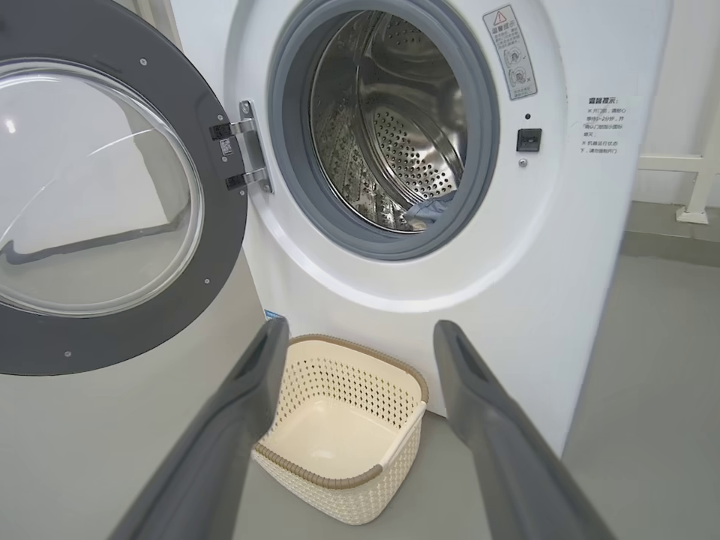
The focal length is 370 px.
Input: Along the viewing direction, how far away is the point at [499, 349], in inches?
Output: Maybe 18.1 in.
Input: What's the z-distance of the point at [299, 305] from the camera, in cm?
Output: Estimated at 66.5 cm.
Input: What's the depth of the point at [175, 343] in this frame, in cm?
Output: About 87.8 cm.
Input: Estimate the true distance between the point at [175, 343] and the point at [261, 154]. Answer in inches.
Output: I'd say 22.3 in.
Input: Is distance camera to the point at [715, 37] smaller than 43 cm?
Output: no
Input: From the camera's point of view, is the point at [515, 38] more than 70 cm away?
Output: no
